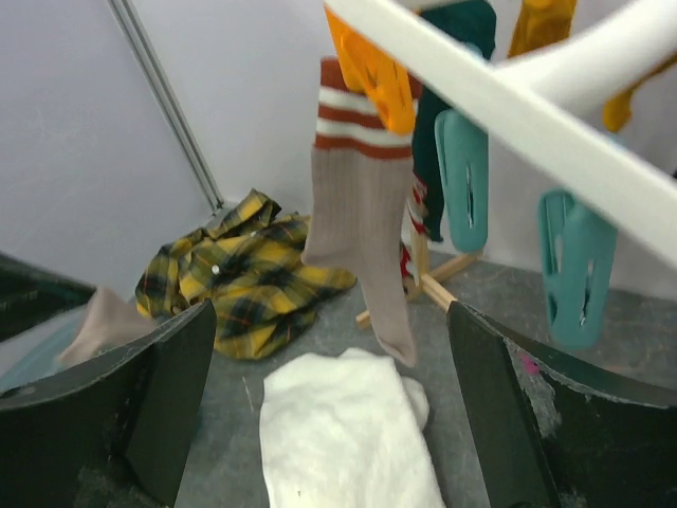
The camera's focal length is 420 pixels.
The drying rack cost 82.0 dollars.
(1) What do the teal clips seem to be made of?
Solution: They seem to be made of plastic.
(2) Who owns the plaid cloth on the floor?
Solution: The photo can't tell me who owns it.
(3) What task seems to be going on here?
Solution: Hanging up or taking down laundry
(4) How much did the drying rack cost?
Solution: 82.0 dollars
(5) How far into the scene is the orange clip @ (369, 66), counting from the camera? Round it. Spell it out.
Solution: eight inches
